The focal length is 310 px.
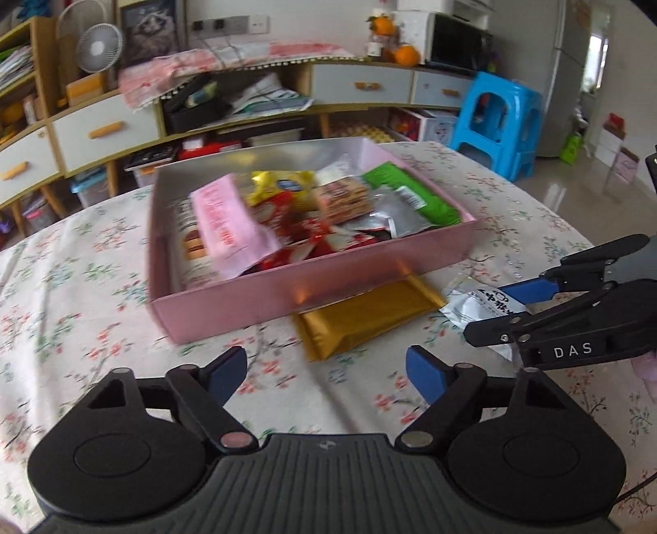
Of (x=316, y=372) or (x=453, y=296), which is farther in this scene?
(x=453, y=296)

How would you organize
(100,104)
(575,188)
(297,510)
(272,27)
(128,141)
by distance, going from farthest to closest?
(575,188)
(272,27)
(128,141)
(100,104)
(297,510)

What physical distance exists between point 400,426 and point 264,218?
0.542ft

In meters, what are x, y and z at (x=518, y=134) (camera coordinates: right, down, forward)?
(0.821, -0.618, 1.007)

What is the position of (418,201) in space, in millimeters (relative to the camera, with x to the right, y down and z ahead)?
(77, -65, 241)

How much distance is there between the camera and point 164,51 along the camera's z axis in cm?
79.2

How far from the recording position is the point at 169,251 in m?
0.21

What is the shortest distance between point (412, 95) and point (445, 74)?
0.22 m

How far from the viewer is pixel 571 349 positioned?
0.10 meters

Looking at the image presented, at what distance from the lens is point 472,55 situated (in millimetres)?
1047

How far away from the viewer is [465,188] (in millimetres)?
368

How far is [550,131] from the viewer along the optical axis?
4.566 ft

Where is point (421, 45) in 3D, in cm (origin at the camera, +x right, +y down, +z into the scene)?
(40.5, -98.8, 96.3)

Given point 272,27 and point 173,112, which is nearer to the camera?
point 173,112

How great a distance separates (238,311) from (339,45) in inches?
52.64

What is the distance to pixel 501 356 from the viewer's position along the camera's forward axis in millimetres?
190

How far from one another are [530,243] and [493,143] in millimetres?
1110

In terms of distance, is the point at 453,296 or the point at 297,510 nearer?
the point at 297,510

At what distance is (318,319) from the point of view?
0.639 feet

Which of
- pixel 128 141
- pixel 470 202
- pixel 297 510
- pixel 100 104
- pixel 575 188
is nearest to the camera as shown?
pixel 297 510

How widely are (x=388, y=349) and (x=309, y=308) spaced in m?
0.06

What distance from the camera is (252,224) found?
17.6cm

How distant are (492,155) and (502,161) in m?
0.06
